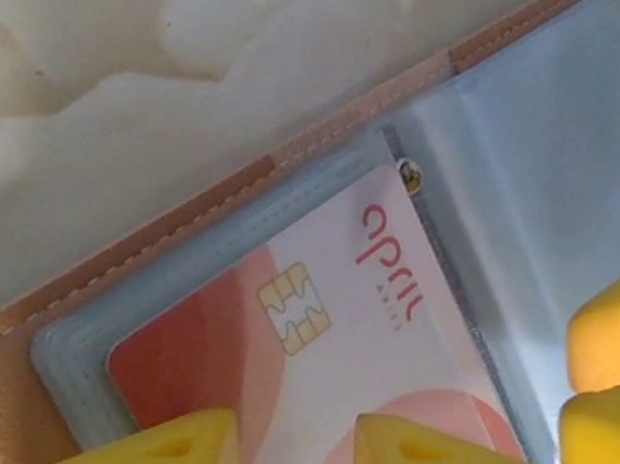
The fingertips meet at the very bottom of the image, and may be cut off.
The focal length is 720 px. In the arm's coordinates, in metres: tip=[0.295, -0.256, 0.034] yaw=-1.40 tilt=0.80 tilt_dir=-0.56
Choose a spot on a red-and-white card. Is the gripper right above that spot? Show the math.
Red-and-white card: pixel (340, 327)
Spot straight below the gripper: (265, 437)
Error right in the picture ≈ 0.013 m
Error up in the picture ≈ 0.015 m
Picture right, in the arm's axes = (cos(yaw), sin(yaw)) = (cos(-1.40), sin(-1.40)) = (0.170, -0.985)
Picture up, in the arm's axes = (-sin(yaw), cos(yaw)) = (0.985, 0.170)
Move = error right · picture right + error up · picture up = 0.013 · (0.170, -0.985) + 0.015 · (0.985, 0.170) = (0.017, -0.010) m
Goal = tip + move = (0.295, -0.256) + (0.017, -0.010) = (0.312, -0.266) m
Length of the move = √(0.017² + (-0.010)²) = 0.01972 m
Lined up (within 0.02 m)? 0.01972 < 0.02, so yes
